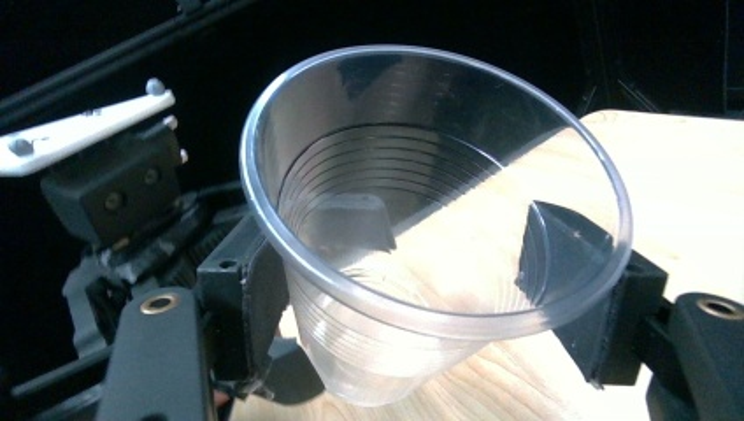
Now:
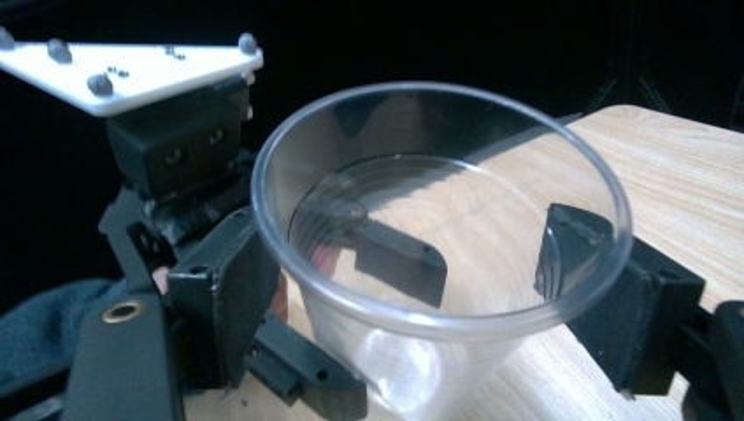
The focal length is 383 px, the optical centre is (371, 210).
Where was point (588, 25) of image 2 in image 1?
[557, 41]
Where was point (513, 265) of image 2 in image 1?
[491, 289]
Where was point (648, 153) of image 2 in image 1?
[634, 152]
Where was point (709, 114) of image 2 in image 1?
[695, 103]
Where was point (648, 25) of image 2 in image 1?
[614, 31]
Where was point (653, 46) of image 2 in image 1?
[624, 49]
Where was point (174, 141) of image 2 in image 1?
moved
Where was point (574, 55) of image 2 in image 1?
[550, 70]
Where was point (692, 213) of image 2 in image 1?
[688, 204]
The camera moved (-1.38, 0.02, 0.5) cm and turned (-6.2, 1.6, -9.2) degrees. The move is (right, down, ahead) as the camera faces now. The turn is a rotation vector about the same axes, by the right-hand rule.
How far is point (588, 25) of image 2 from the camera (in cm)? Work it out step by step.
Match in image 1: (557, 41)
Lens distortion: small
Without the rotation = (557, 41) rotated by (6.2, -1.6, 9.2) degrees = (582, 25)
Shift in x = 582 - 588 = -6 px, too small to triangulate
Estimated depth ≈ 109.3 cm
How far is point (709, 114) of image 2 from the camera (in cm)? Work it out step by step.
Match in image 1: (695, 103)
Lens distortion: small
Without the rotation = (695, 103) rotated by (6.2, -1.6, 9.2) degrees = (702, 114)
Shift in x = 702 - 709 = -7 px, too small to triangulate
Estimated depth ≈ 114.3 cm
